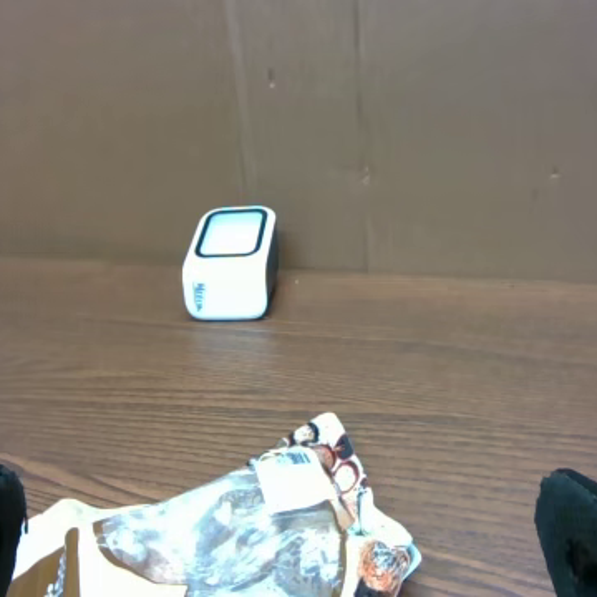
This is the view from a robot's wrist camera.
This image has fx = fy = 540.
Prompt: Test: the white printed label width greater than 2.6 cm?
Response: yes

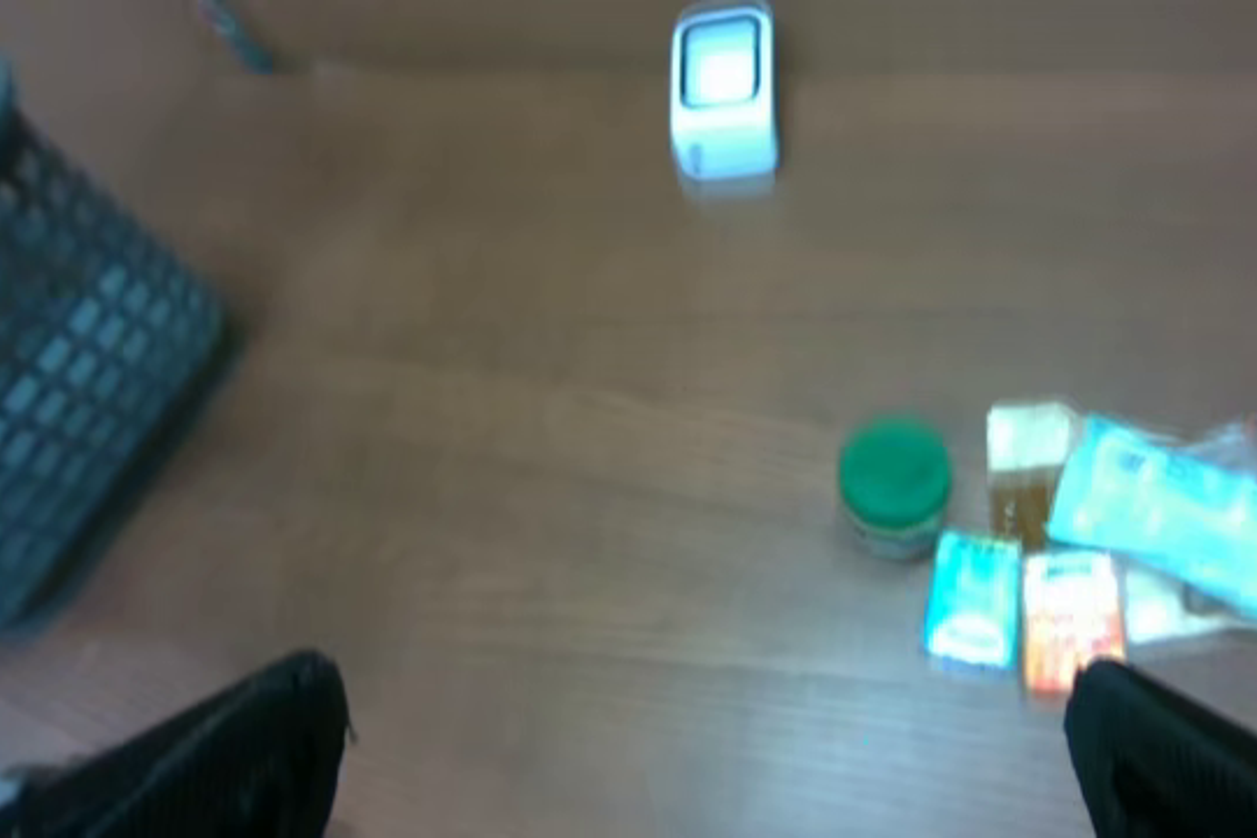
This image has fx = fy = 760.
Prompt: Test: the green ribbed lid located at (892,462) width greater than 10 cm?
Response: no

